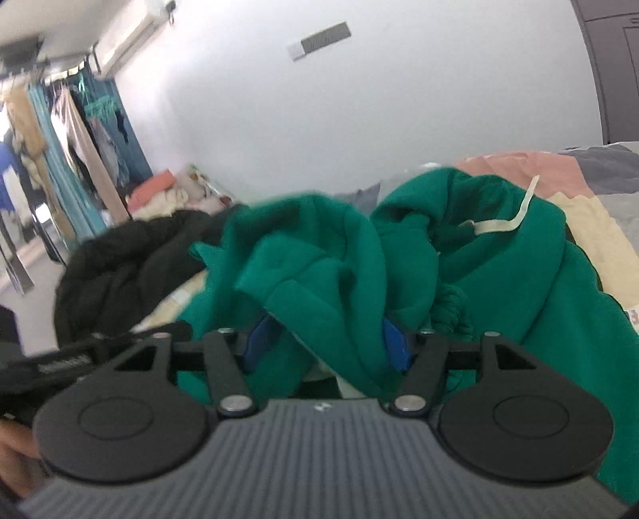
- Which of these is closer to the viewer: the spot at column 202, row 161 or the spot at column 396, row 66?
= spot at column 396, row 66
- Depth reading at the spot at column 544, row 68 (m)?
= 0.92
- camera to the spot at column 116, row 175 distance pls
Give it in m.
= 1.30
